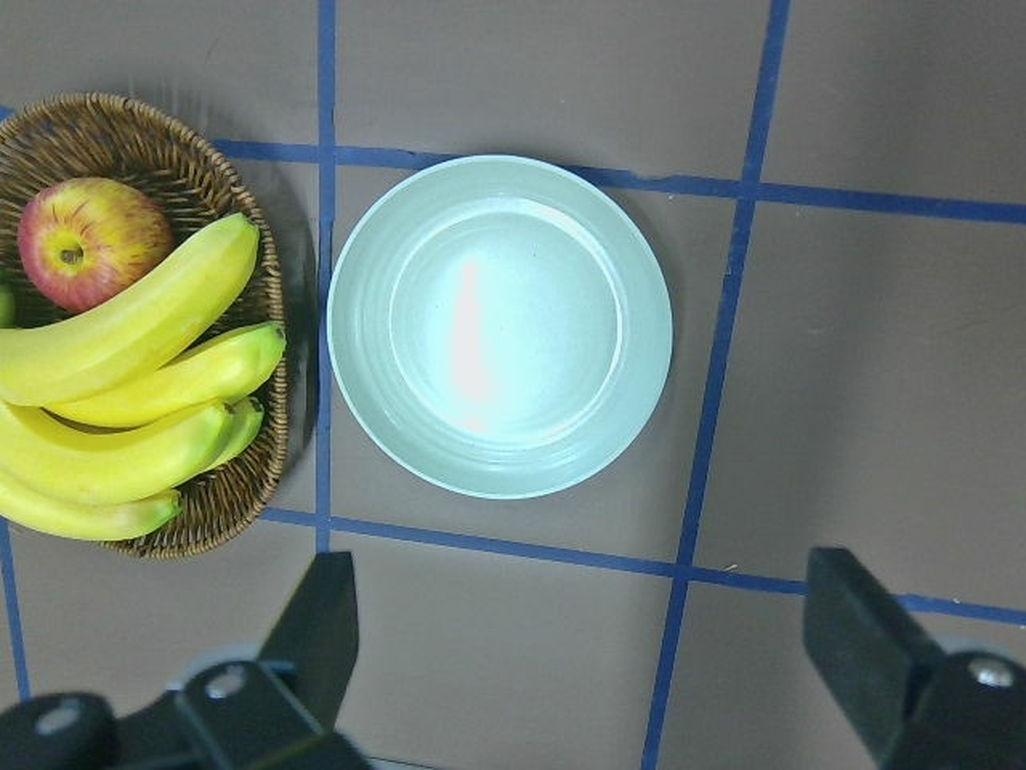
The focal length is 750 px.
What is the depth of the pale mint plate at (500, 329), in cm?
42.6
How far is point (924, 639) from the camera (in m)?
0.110
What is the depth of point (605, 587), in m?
0.486
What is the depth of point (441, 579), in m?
0.499
